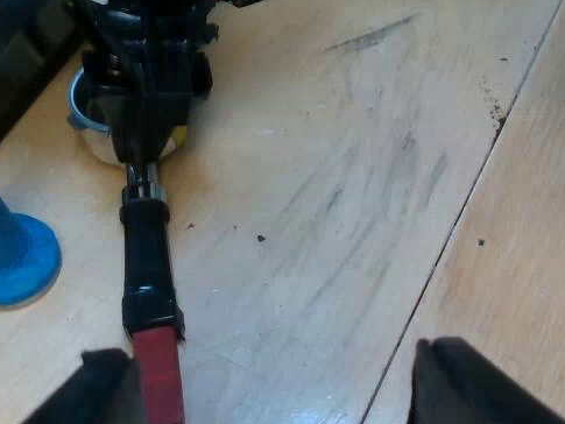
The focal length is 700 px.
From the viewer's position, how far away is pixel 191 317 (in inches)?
13.78

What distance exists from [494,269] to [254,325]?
0.416ft

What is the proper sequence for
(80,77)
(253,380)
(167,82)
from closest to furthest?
(167,82), (253,380), (80,77)

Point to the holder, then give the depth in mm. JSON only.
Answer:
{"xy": [145, 268], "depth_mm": 340}

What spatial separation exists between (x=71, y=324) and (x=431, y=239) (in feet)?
0.62

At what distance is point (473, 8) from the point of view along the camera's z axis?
18.12 inches

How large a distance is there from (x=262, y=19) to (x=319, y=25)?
0.119 feet

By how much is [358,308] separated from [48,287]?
0.514 ft

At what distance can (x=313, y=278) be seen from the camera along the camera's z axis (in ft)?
1.19

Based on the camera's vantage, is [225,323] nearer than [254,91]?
Yes

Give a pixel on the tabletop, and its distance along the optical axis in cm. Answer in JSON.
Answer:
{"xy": [368, 210], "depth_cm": 38.4}

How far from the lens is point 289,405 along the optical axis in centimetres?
32.9

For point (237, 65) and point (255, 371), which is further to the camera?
point (237, 65)

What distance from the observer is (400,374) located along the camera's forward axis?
33.7cm

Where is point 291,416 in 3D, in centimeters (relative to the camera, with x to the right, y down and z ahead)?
(0.4, 9.5, 32.6)

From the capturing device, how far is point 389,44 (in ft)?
1.46

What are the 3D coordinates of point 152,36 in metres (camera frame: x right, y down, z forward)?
(-0.054, -0.072, 0.293)

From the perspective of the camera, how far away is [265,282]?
0.36m

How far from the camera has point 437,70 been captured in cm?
43.4
